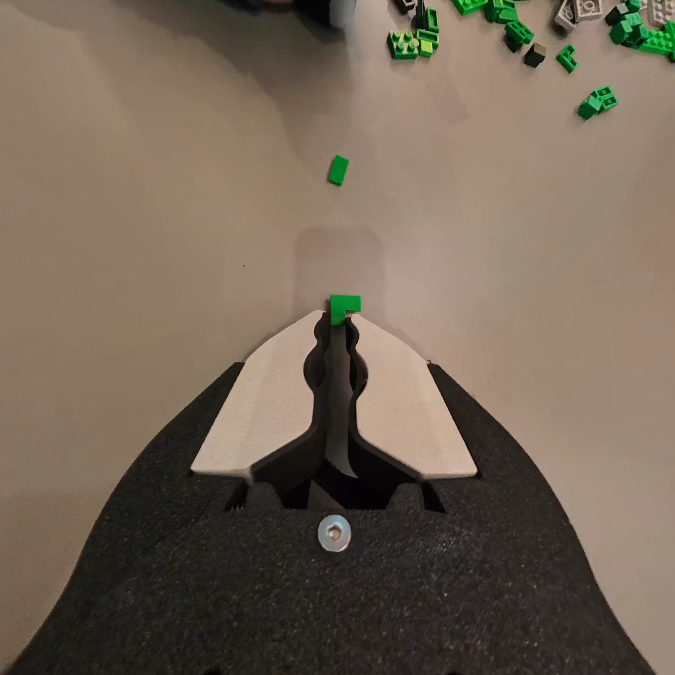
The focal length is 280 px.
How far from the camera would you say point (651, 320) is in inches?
7.57

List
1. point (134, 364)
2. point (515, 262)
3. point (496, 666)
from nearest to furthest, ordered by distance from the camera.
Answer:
point (496, 666)
point (134, 364)
point (515, 262)

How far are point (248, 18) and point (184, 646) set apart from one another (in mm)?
259

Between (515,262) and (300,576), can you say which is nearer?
(300,576)

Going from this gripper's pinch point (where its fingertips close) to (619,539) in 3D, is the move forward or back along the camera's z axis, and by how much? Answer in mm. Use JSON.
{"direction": "forward", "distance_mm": 21}

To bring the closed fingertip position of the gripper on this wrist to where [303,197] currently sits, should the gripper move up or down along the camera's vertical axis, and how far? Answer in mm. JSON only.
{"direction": "up", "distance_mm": 67}

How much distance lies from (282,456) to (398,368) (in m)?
0.046

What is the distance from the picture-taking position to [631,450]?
0.175 m

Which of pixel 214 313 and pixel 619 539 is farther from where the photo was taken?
pixel 619 539

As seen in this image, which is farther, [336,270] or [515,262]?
[515,262]

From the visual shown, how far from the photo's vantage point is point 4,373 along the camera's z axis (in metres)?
0.118

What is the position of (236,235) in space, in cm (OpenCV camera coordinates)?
(-5.2, -5.3, 14.5)

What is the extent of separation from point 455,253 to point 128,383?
0.184m

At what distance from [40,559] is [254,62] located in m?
0.257

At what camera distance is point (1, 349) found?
119 mm

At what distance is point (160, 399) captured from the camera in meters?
0.128

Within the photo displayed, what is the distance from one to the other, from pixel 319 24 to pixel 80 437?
257 mm

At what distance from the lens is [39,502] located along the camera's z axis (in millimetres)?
114

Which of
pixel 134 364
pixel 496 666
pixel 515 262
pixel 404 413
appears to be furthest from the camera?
pixel 515 262

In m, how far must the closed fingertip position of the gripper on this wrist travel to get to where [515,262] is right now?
0.122

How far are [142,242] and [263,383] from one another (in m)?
0.105

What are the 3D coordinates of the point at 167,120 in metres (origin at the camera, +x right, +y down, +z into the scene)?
(-0.088, -0.112, 0.146)

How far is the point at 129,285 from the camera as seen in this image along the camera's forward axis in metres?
0.132

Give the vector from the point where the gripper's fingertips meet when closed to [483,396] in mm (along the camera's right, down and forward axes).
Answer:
(83, 43, 17)

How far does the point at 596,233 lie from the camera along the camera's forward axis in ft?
0.635

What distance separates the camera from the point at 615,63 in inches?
8.67

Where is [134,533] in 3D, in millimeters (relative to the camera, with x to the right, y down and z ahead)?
(-38, 36, 52)
